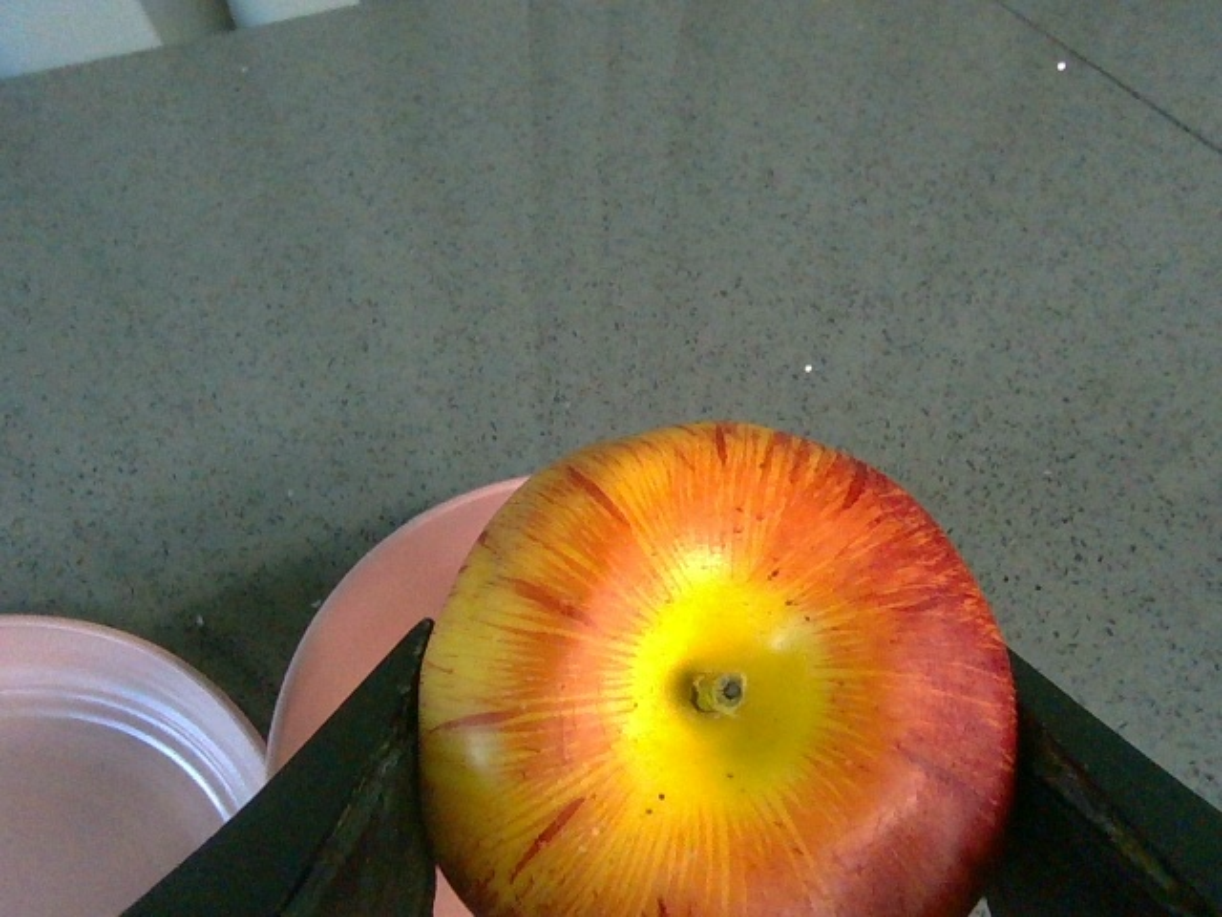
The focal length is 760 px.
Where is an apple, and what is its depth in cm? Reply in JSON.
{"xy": [718, 688], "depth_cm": 7.5}
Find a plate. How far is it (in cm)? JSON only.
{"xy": [128, 759], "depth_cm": 20.3}
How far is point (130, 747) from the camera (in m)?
0.204
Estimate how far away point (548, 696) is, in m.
0.073
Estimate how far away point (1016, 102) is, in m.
0.425
